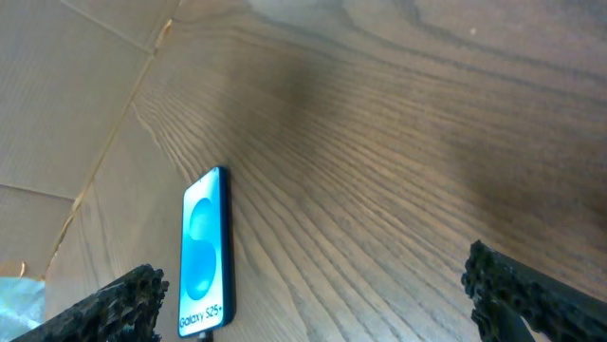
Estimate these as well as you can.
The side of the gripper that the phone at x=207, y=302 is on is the left.
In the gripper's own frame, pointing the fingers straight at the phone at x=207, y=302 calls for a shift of 3.3 in to the left and 5.8 in down.
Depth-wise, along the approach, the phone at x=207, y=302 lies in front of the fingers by 4.9 in.
